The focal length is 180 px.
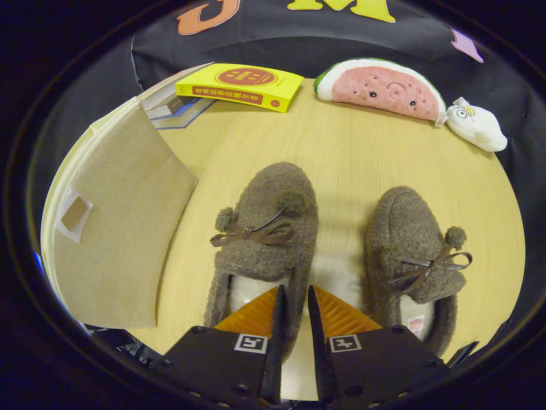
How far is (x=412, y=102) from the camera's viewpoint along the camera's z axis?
236 mm

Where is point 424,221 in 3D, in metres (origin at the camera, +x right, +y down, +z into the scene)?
(0.121, 0.016, 0.111)

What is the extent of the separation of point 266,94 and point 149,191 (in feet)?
0.91

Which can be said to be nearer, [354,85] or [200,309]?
[200,309]

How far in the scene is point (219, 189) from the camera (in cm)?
24.1

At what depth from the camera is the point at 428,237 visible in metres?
0.10

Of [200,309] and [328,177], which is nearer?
[200,309]

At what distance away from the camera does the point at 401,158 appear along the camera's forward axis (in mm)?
234

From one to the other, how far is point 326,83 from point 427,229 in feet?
1.19

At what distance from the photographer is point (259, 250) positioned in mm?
132

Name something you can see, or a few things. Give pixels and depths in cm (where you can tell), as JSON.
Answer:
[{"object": "watermelon plush", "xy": [383, 88], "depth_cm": 23.9}, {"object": "small plush", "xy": [476, 128]}, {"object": "storage box", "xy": [115, 222]}, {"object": "yellow book", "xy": [240, 85], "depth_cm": 28.7}]

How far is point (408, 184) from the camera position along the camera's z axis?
0.21 metres

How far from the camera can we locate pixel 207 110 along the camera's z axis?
36.4 cm

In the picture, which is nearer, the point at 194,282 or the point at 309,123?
the point at 194,282

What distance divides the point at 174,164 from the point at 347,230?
0.23 metres

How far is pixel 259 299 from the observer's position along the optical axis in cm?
11.3

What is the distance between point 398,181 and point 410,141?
0.14 m

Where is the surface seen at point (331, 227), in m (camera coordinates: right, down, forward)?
(0.064, 0.028, 0.193)
